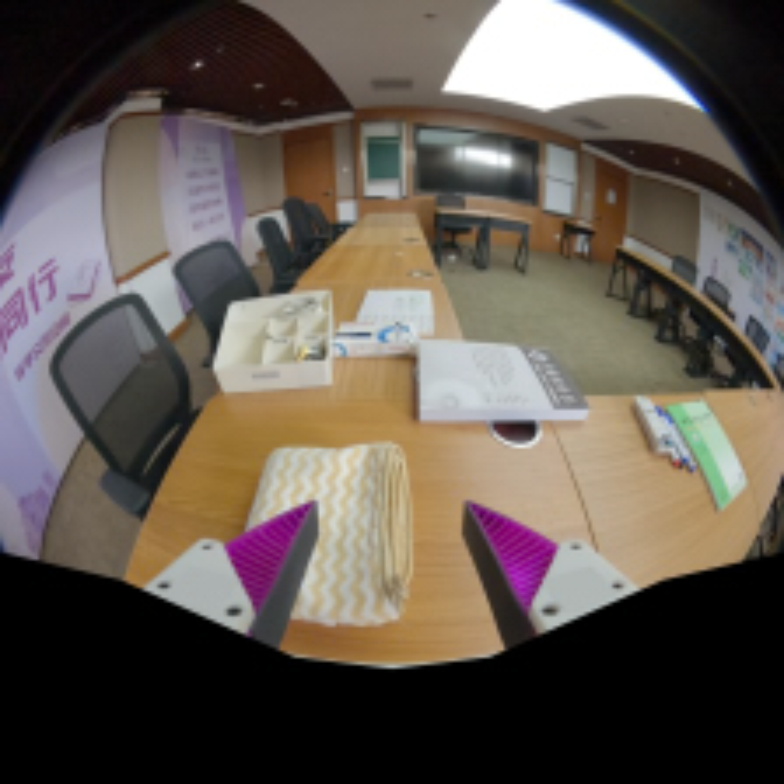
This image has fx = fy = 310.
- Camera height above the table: 316 mm
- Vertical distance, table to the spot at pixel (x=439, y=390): 25 mm
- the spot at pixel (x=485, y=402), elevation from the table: 26 mm
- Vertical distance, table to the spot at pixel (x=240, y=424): 0 mm
